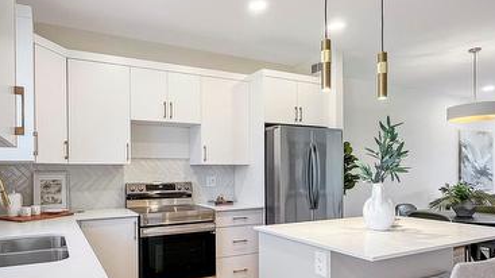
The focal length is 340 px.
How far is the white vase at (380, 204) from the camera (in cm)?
202.0
